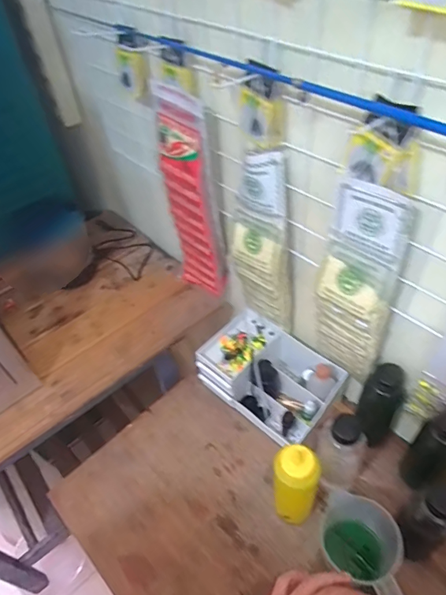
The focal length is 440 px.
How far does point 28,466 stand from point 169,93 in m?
0.900

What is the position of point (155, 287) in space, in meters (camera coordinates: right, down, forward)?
(-0.142, -0.021, 0.918)

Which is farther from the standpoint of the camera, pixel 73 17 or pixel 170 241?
pixel 170 241

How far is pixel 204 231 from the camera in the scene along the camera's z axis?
77.2 centimetres

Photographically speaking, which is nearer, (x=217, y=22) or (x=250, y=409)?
(x=217, y=22)

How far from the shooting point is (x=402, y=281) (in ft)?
1.802

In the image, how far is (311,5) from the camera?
428mm

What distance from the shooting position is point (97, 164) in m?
1.024

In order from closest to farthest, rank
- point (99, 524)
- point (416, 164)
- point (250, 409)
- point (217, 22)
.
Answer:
point (416, 164) < point (217, 22) < point (99, 524) < point (250, 409)

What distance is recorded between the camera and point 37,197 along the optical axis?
102.5cm

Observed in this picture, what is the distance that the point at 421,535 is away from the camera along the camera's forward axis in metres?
0.578

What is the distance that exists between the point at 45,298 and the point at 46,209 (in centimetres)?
25.7

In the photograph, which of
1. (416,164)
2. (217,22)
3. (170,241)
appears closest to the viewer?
(416,164)

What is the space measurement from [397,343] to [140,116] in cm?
66.5

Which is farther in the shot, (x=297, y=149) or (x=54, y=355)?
(x=54, y=355)

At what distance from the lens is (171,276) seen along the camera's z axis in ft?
3.100

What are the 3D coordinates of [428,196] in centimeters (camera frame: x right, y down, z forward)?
(21.4, -10.5, 45.6)

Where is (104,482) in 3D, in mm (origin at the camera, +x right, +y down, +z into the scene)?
(-203, 316, 748)

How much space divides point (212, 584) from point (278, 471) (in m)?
0.219

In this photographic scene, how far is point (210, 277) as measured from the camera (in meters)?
0.879

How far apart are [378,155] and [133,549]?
0.645 m

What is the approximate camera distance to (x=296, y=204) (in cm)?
60.7

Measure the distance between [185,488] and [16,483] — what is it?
0.545 m
